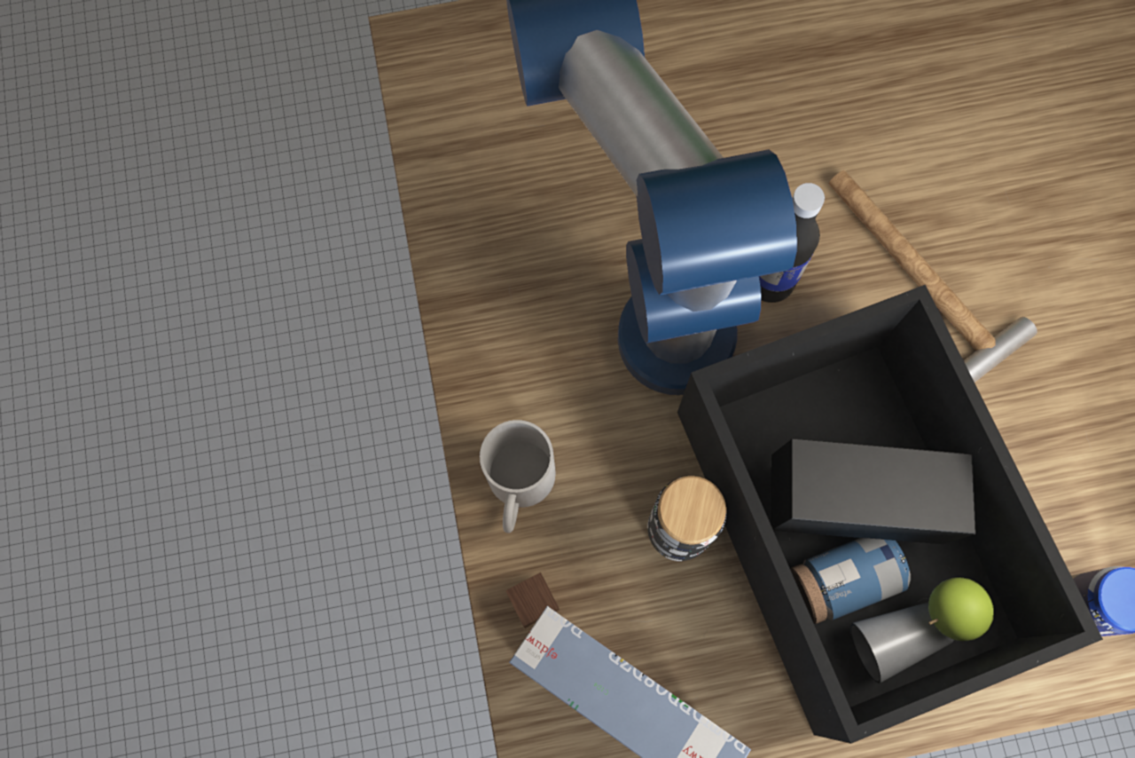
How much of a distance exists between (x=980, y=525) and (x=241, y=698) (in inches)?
55.38

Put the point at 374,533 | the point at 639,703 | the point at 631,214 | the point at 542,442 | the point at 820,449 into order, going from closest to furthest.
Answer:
1. the point at 639,703
2. the point at 820,449
3. the point at 542,442
4. the point at 631,214
5. the point at 374,533

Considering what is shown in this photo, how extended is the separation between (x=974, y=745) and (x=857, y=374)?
1052 mm

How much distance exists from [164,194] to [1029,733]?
1.984 meters

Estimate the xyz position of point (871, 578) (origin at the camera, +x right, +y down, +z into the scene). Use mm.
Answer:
(317, 208, 1154)

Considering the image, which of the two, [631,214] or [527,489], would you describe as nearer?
[527,489]

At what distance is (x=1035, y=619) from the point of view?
1.139 m

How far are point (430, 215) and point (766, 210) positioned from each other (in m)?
0.560

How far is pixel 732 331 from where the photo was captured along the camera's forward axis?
1264mm

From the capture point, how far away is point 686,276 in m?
0.914

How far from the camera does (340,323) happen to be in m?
2.220

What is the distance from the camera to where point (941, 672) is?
1.172 metres

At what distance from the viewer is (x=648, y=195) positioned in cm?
90.1

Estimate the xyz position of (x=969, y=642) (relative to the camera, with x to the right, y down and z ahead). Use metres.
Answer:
(0.437, 0.286, 1.201)

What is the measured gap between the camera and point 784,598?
107.1 cm

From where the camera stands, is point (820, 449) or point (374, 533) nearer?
point (820, 449)

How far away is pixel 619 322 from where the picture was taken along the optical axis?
1273 millimetres
